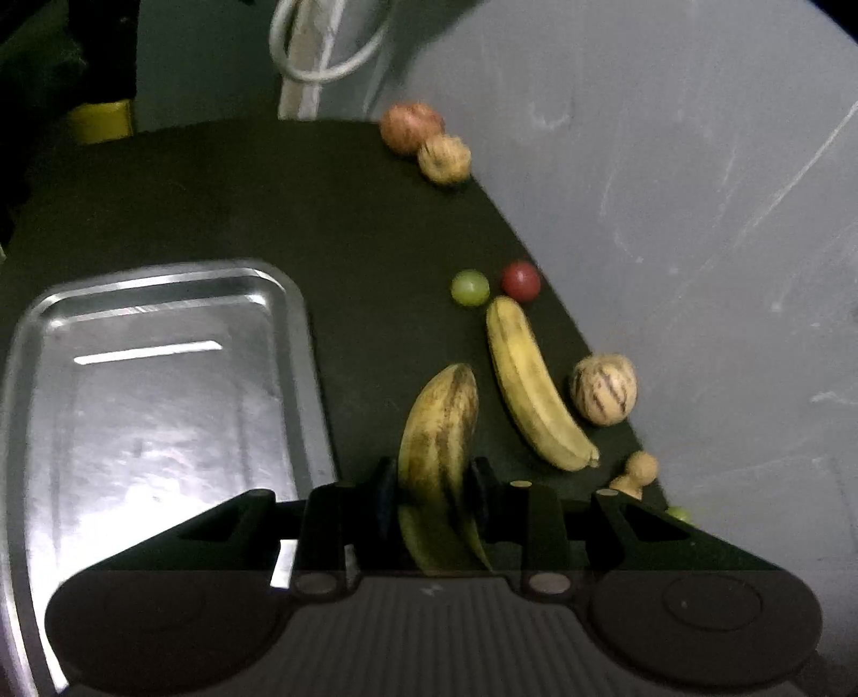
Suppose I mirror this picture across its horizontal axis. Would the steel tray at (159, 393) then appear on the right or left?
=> Left
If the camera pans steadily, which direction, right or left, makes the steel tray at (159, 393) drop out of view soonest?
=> Right
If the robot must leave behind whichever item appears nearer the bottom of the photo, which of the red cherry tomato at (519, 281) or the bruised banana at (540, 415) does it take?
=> The red cherry tomato
